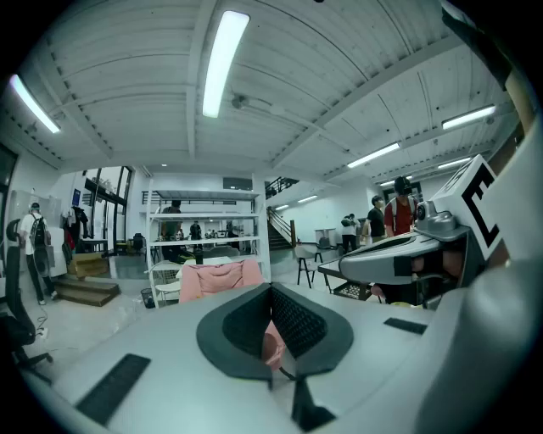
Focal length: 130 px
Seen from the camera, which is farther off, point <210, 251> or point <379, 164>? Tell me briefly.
For point <210, 251> versus point <379, 164>, the deeper object is point <379, 164>.
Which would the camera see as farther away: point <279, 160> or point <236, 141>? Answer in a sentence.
Checking point <279, 160> against point <236, 141>, the farther from the camera turns out to be point <279, 160>.
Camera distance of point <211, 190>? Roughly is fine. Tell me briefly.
The camera sees point <211, 190> at a depth of 7 ft.
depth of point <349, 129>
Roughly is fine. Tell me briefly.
Point <349, 129> lies at roughly 7 ft from the camera.
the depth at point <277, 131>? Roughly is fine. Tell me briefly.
The camera depth at point <277, 131> is 7 ft.
